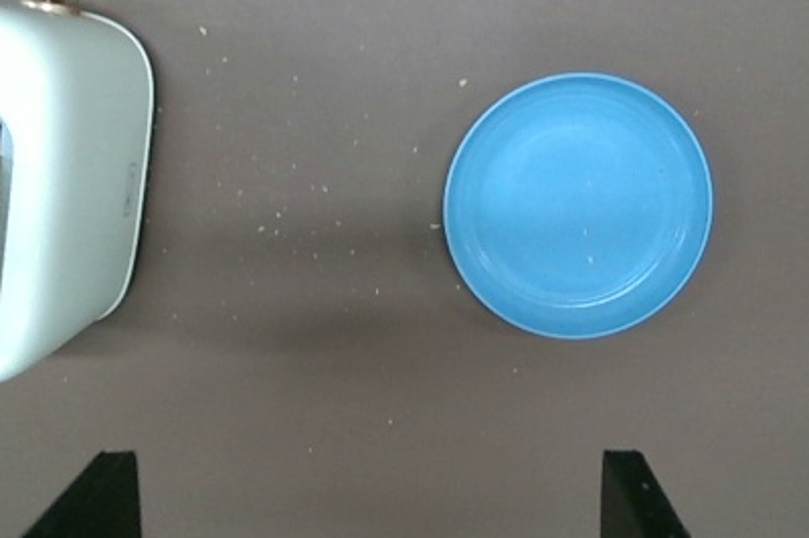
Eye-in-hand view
Q1. In the wrist camera image, does the blue plate at x=579, y=205 need to be moved right or left to be at the toaster?
A1. Left.

Q2. Would the blue plate at x=579, y=205 be narrow enough for fingers opened to 300 millimetres? (Y/N)
A2. Y.

